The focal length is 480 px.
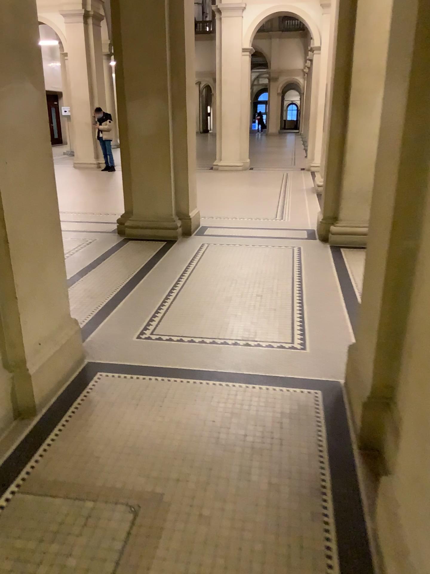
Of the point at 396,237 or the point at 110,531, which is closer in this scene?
the point at 110,531

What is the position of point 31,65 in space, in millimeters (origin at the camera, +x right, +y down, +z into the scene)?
(-890, -1049, 2316)

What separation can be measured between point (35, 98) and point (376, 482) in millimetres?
2373

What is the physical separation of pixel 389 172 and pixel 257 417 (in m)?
1.38

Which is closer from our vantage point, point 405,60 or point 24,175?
point 405,60

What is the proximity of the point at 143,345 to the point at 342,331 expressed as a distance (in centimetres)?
145

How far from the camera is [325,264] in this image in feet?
16.3

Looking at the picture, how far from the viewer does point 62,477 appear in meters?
2.10

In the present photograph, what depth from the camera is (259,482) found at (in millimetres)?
2062

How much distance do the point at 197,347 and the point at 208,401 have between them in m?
0.67

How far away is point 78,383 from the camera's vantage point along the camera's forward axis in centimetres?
284

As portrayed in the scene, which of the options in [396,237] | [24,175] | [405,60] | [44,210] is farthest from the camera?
[44,210]

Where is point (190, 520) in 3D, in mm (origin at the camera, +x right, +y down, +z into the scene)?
(-93, 937, 1862)

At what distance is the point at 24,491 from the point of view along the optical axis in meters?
2.03

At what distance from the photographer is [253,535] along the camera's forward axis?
5.88 feet

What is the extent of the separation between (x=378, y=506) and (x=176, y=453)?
92cm

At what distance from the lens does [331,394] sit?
270 cm

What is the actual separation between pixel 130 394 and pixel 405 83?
2.07 m

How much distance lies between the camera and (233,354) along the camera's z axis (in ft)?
10.4

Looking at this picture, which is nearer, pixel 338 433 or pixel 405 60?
pixel 405 60

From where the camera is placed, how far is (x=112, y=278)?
4.59m

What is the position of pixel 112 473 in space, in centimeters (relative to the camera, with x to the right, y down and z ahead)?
(-46, 86, 212)

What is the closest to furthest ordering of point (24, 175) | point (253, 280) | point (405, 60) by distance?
point (405, 60)
point (24, 175)
point (253, 280)
